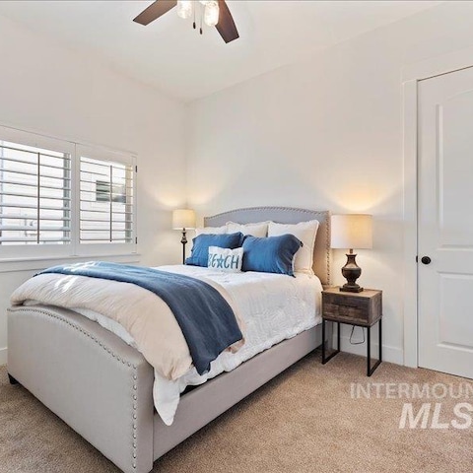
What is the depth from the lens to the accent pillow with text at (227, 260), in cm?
293.2
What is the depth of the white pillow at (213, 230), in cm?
369.3
